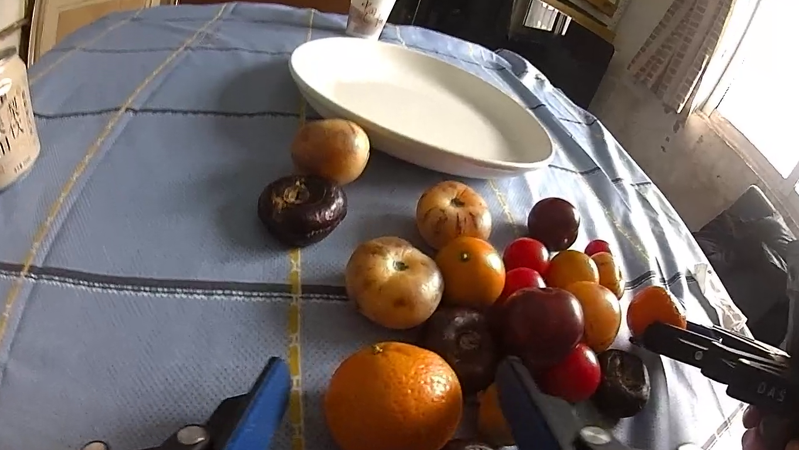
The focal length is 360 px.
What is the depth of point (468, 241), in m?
0.174
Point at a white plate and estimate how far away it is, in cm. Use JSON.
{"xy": [422, 109], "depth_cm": 33.6}
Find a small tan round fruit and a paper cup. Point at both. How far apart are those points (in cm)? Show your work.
Small tan round fruit: at (392, 281), depth: about 15.3 cm
Paper cup: at (369, 8), depth: about 42.7 cm
Offset in the image plane: about 39.2 cm
Depth offset = 42.7 - 15.3 = 27.4 cm
Total distance = sqrt(offset in the image plane^2 + depth offset^2) = sqrt(39.2^2 + 27.4^2) = 47.8 cm
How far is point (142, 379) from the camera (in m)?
0.115
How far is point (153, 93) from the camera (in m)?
0.238
